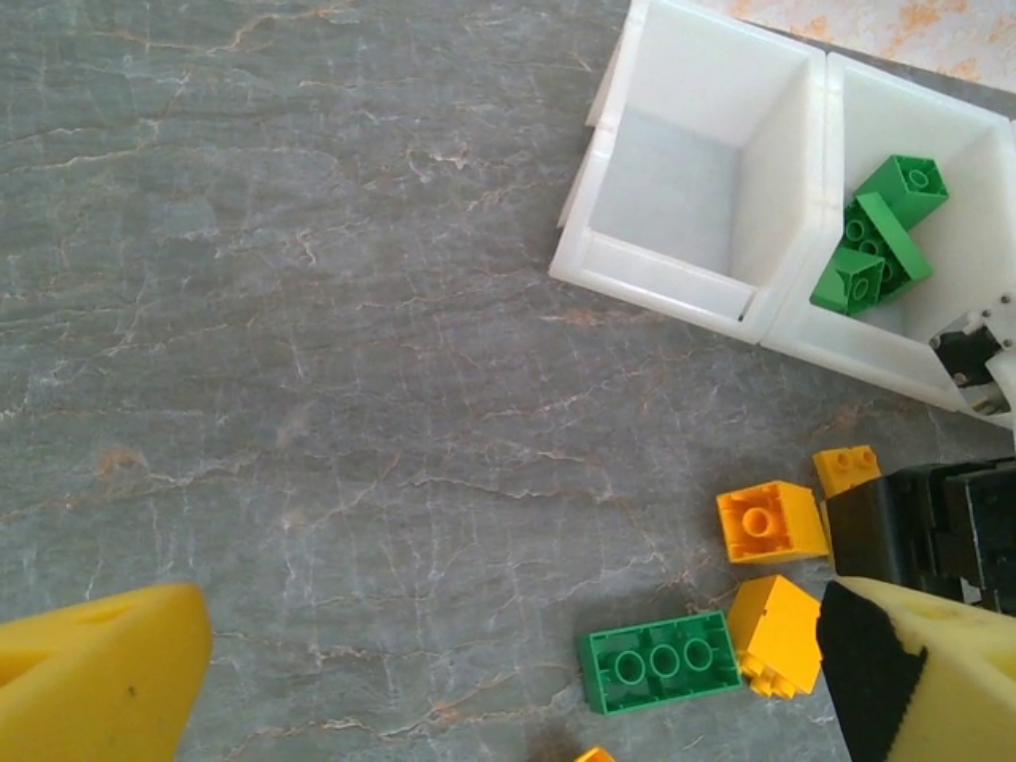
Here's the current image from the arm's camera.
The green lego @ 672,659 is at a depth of 10 in.
